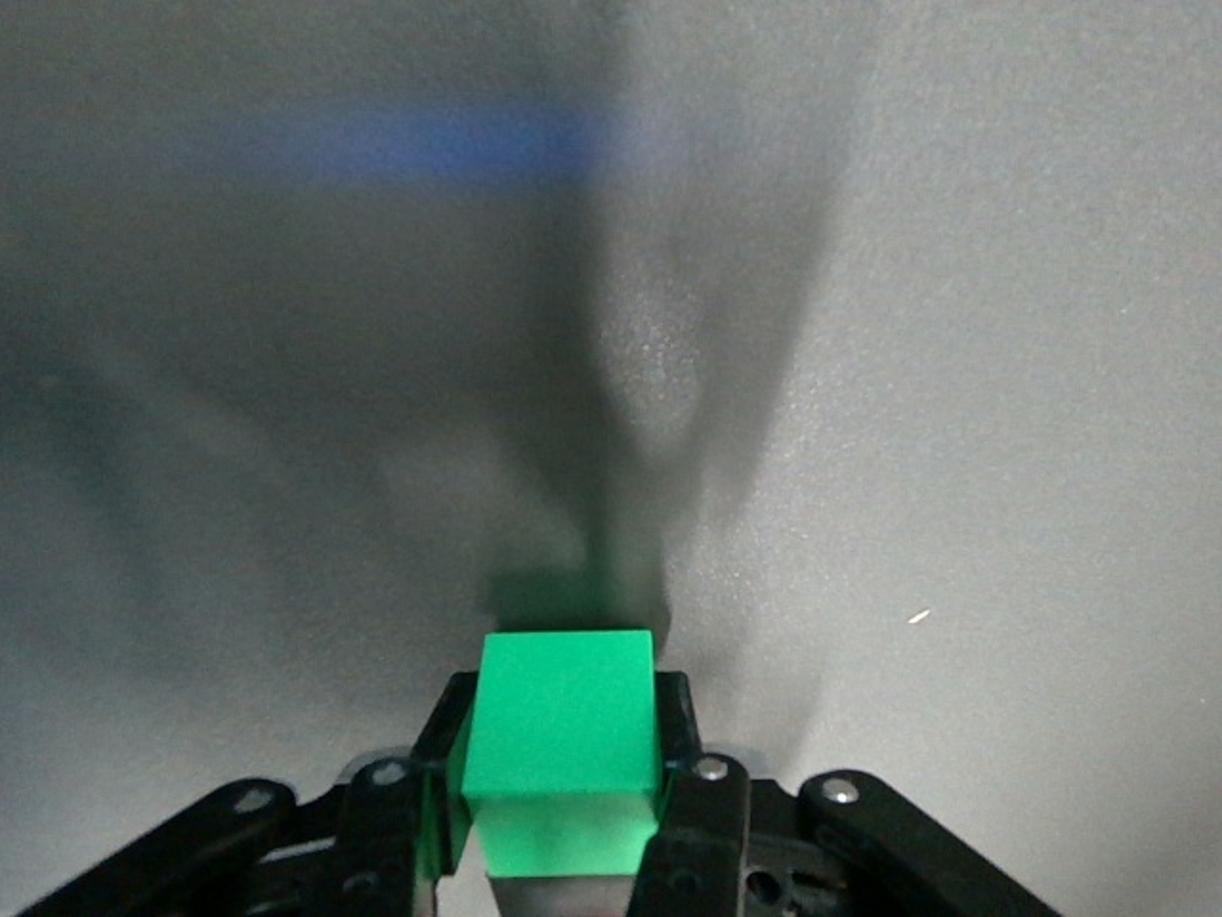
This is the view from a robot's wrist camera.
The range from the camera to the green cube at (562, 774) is 12.2 centimeters.
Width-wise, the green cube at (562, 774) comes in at 3.2 centimeters.
